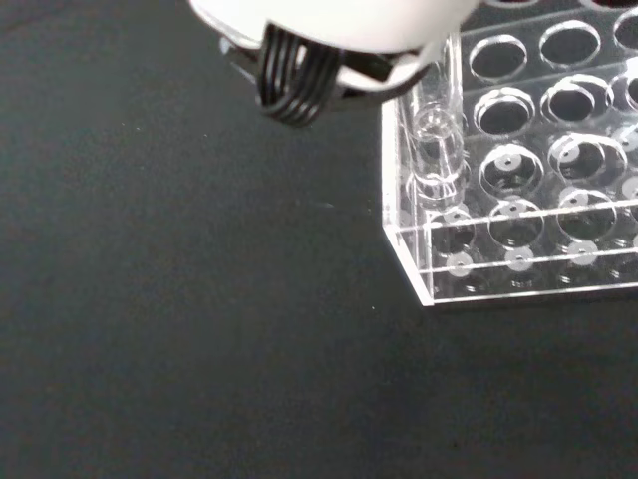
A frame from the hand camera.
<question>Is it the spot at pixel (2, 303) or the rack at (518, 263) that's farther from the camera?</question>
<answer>spot at pixel (2, 303)</answer>
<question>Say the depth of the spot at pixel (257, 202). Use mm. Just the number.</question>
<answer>312</answer>
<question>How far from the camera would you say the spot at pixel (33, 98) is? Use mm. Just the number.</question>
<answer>407</answer>
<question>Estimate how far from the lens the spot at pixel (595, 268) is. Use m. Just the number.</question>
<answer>0.245</answer>
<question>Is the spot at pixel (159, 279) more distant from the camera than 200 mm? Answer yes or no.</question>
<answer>yes</answer>
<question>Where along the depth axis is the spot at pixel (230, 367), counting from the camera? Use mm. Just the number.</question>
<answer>277</answer>
